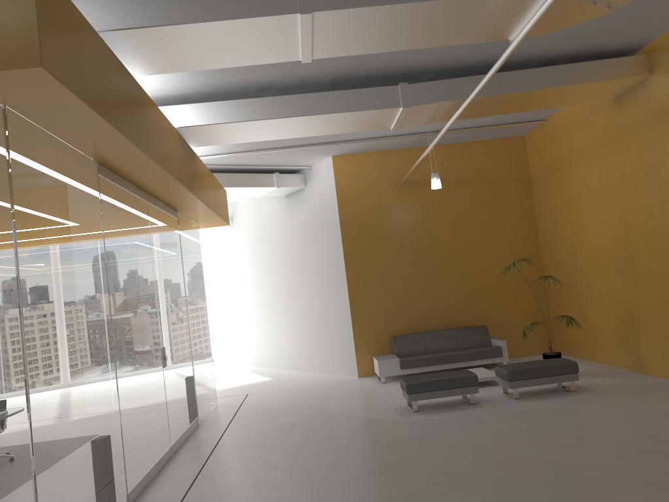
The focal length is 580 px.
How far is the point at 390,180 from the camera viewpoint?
11.8 meters

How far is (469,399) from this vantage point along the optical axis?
326 inches

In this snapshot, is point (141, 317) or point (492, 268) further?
point (492, 268)

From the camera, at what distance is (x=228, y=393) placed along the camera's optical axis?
11.5 metres

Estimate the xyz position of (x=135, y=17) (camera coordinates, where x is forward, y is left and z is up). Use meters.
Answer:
(4.78, 1.64, 1.93)

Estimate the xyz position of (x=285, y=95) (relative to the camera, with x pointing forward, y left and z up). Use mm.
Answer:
(7418, 632, 1995)

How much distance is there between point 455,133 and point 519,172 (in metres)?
1.81

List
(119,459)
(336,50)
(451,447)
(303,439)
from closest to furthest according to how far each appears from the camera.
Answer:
1. (119,459)
2. (336,50)
3. (451,447)
4. (303,439)

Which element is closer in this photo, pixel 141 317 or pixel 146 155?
pixel 146 155

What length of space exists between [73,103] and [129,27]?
3.59 feet

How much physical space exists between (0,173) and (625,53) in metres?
7.66

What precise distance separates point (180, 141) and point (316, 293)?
601cm

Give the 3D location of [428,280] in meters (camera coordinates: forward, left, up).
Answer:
(11.72, -1.90, -0.59)

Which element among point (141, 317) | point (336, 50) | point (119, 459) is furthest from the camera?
point (141, 317)

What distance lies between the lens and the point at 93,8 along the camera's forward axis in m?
4.77

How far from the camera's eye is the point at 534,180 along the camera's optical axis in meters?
11.8

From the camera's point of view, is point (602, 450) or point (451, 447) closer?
point (602, 450)

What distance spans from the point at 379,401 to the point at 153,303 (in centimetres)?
387

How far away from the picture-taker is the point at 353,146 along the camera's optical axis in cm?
1125

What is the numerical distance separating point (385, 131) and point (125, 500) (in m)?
7.31

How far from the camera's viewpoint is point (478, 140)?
11957 mm

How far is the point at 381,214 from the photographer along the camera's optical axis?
1177 cm

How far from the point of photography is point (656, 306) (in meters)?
8.13
